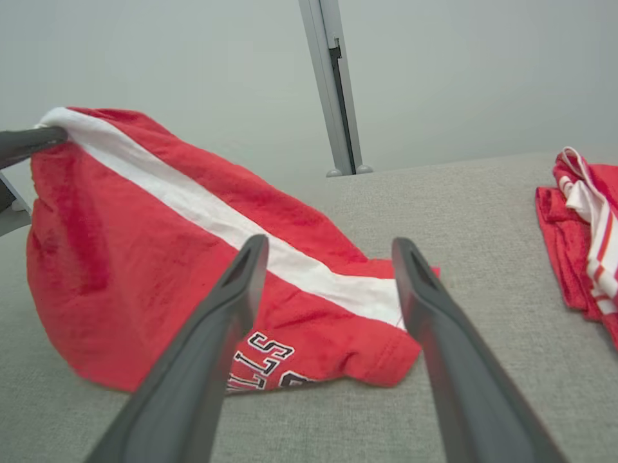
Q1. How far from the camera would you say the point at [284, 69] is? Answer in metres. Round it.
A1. Roughly 0.62 metres

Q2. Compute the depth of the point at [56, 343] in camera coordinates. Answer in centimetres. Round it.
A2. Roughly 23 centimetres

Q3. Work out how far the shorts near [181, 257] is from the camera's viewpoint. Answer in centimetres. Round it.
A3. Roughly 23 centimetres

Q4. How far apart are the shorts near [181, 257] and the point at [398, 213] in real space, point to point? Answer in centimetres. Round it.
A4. Roughly 20 centimetres

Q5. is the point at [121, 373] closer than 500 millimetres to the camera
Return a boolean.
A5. True

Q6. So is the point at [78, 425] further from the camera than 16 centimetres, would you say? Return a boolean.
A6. True

